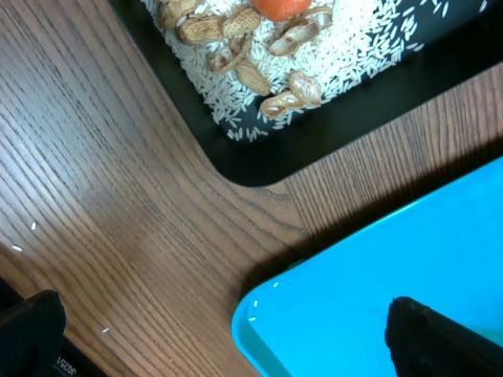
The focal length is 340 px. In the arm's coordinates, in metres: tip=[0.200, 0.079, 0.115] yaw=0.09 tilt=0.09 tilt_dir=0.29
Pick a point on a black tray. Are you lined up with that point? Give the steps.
Black tray: at (473, 40)
Where the gripper would land: (207, 159)
Gap right in the picture ≈ 0.136 m
Gap up in the picture ≈ 0.068 m
Picture right, in the arm's axes = (cos(yaw), sin(yaw)) = (cos(0.09), sin(0.09)) = (0.996, 0.090)
Picture up, in the arm's axes = (-sin(yaw), cos(yaw)) = (-0.090, 0.996)
Move = gap right × picture right + gap up × picture up = 0.136 × (0.996, 0.090) + 0.068 × (-0.090, 0.996) = (0.129, 0.080) m
Goal = tip + move = (0.200, 0.079) + (0.129, 0.080) = (0.329, 0.159) m
Distance to move = √(0.129² + 0.080²) = 0.152 m
Lined up (within 0.02 m)? 0.152 ≥ 0.02, so no
